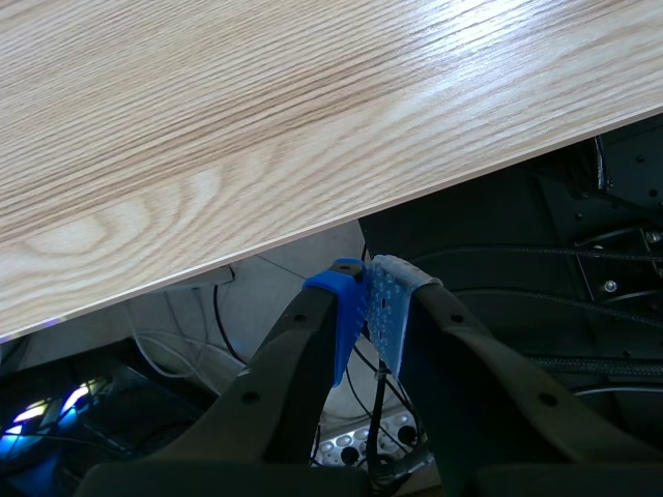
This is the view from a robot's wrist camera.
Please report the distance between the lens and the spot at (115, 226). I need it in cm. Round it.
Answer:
Depth: 16 cm.
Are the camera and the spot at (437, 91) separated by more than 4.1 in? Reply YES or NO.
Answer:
YES
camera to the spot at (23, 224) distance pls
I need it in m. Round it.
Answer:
The camera is 0.17 m from the spot at (23, 224).
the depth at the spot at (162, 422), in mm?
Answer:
Maybe 801 mm.
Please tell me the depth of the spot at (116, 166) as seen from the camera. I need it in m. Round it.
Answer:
It's 0.16 m away.
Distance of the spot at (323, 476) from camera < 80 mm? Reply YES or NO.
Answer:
YES
